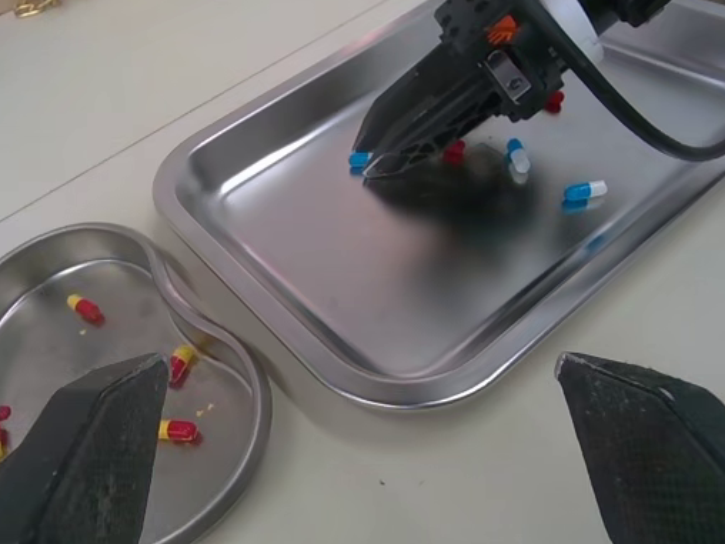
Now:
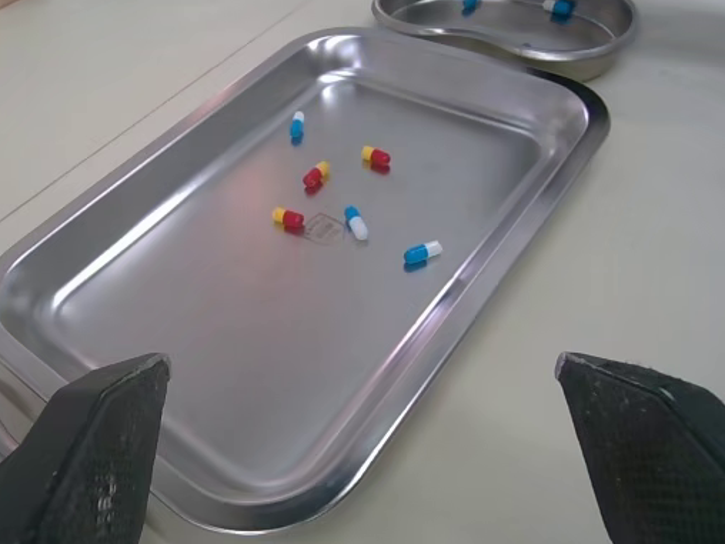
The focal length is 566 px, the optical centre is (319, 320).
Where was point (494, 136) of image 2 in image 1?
[685, 86]
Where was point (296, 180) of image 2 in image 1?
hidden
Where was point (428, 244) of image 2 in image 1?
[593, 184]
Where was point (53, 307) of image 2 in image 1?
[220, 195]
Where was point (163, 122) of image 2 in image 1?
[337, 45]
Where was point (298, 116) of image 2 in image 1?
hidden
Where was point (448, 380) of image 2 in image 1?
[593, 314]
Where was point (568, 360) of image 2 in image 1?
on the gripper
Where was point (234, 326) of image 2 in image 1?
[383, 234]
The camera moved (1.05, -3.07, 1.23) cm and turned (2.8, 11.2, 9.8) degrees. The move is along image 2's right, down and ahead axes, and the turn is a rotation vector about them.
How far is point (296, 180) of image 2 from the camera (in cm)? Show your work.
Match in image 1: hidden, so can't triangulate
Estimated depth ≈ 32.6 cm
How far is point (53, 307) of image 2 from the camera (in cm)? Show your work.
Match in image 1: (220, 195)
Lens distortion: small
With the camera's turn undone = (220, 195) rotated by (-2.8, -11.2, -9.8) degrees = (83, 246)
Disparity in y = 246 − 307 = -61 px
Pixels from centre = 246 − 320 = -74 px
Depth = (focal length × move down − pixels from centre × move ahead) / disparity = (566 × (-3.07) − (-74) × 1.23) / (-61) = (-1737.62 − (-91.02)) / (-61) = -1646.6 / (-61) = 27.0 cm
